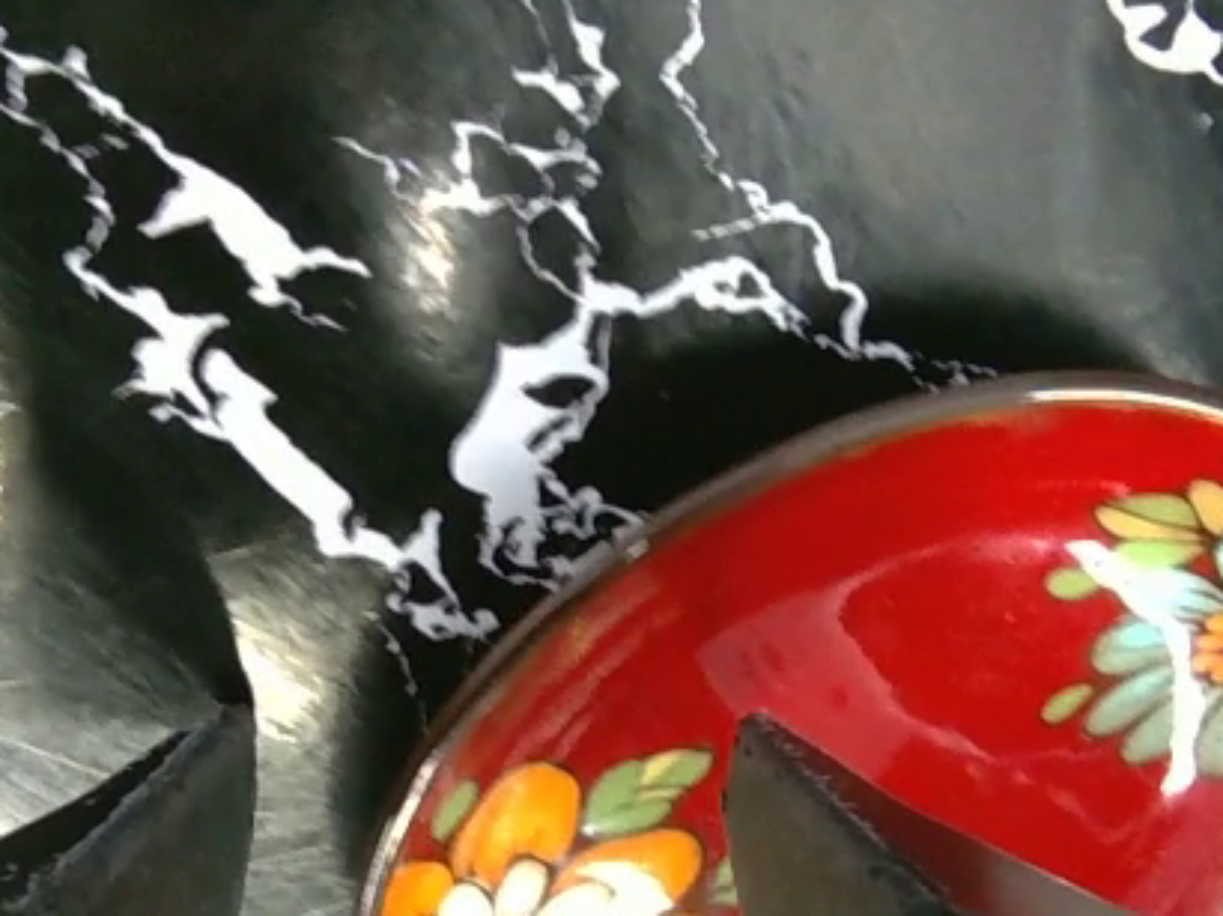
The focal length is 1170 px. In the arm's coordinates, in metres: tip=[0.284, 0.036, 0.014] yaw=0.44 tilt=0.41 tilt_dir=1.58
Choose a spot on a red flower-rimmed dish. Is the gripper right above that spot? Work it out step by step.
Red flower-rimmed dish: pixel (929, 726)
Where the gripper would land: (478, 740)
Gap right in the image: about 0.067 m
Gap up in the image: about -0.012 m
Image right, in the arm's axes = (cos(yaw), sin(yaw)) = (cos(0.44), sin(0.44)) = (0.905, 0.426)
Image up, in the arm's axes = (-sin(yaw), cos(yaw)) = (-0.426, 0.905)
Move = gap right * image right + gap up * image up = 0.067 * (0.905, 0.426) + (-0.012) * (-0.426, 0.905) = (0.066, 0.018) m
New position = tip + move = (0.284, 0.036) + (0.066, 0.018) = (0.350, 0.054) m
Length of the move = sqrt(0.066^2 + 0.018^2) = 0.068 m
Lined up (within 0.02 m)? 0.068 >= 0.02, so no
